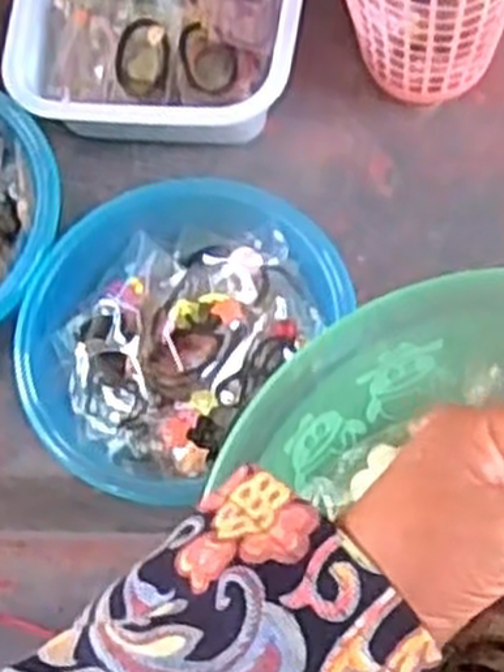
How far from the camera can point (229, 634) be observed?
0.292 metres

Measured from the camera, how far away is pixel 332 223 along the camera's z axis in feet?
2.587

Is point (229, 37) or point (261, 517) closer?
point (261, 517)

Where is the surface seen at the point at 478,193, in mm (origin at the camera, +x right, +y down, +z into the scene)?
(169, -104, 781)

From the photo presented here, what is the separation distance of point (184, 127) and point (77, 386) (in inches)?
9.51

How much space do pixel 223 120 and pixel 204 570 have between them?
0.520 meters

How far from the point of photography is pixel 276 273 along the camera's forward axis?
0.719 meters

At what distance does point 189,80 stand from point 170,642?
1.854 feet

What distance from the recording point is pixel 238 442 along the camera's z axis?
394 millimetres

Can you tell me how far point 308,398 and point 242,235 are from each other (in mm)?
340

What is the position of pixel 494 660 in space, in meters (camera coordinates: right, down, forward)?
(0.096, 0.129, 0.390)

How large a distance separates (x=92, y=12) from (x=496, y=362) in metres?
0.511

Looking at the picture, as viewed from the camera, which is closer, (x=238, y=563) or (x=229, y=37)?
(x=238, y=563)

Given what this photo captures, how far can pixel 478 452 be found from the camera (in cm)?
30.8

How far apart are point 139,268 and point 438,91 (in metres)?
0.258

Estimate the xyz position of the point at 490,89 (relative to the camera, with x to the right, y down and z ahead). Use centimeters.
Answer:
(18.2, -18.5, 80.9)

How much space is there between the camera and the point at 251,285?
2.341 ft

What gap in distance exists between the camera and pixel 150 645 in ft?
0.984

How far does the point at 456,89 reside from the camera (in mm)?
780

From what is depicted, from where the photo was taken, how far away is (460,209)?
778 millimetres
